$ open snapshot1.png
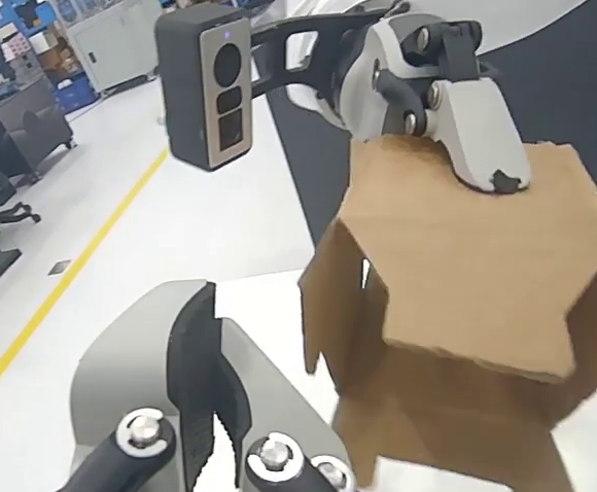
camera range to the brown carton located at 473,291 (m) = 0.14
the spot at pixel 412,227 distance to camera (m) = 0.16
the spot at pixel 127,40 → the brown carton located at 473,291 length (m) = 6.44
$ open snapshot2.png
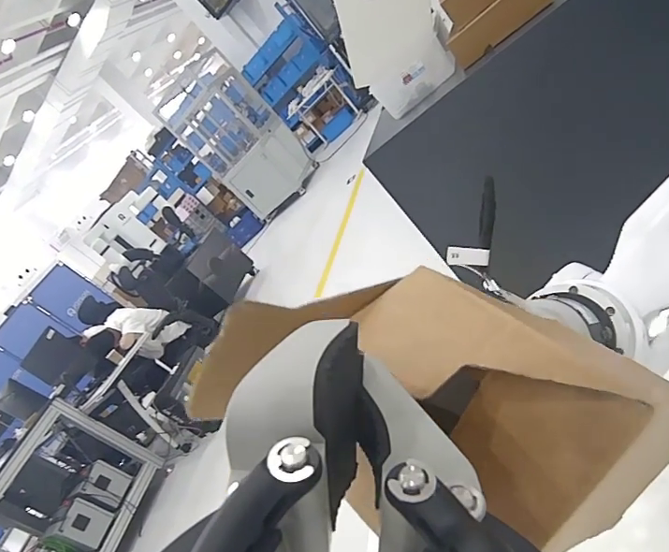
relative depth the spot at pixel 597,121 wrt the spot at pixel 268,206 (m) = -5.58
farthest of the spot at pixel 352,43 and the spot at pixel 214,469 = spot at pixel 214,469
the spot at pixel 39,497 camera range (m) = 2.91
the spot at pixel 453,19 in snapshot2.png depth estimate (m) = 1.01
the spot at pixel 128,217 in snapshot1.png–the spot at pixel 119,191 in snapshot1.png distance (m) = 0.49
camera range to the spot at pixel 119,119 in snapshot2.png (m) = 8.15
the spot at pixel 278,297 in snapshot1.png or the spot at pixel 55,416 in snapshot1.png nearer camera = spot at pixel 278,297 in snapshot1.png
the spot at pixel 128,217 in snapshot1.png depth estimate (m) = 2.82
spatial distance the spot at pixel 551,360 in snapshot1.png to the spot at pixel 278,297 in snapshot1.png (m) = 0.59
